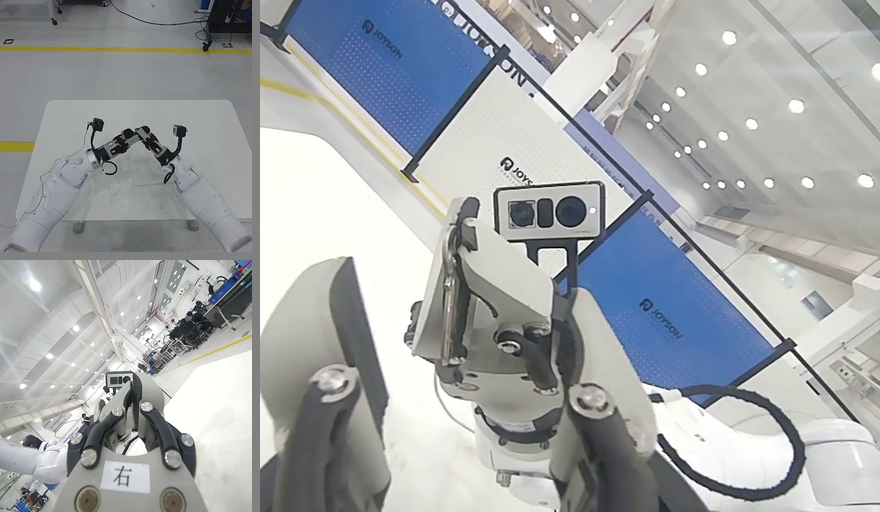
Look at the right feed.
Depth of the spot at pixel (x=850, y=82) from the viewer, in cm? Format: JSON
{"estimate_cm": 495.0}
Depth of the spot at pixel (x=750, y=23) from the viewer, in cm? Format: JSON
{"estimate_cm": 516.2}
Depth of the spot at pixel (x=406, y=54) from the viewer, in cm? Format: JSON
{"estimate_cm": 288.4}
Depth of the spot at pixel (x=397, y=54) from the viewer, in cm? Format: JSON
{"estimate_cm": 288.3}
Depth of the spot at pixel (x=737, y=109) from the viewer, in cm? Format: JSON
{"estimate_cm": 636.3}
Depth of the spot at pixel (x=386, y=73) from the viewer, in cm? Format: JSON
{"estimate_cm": 290.6}
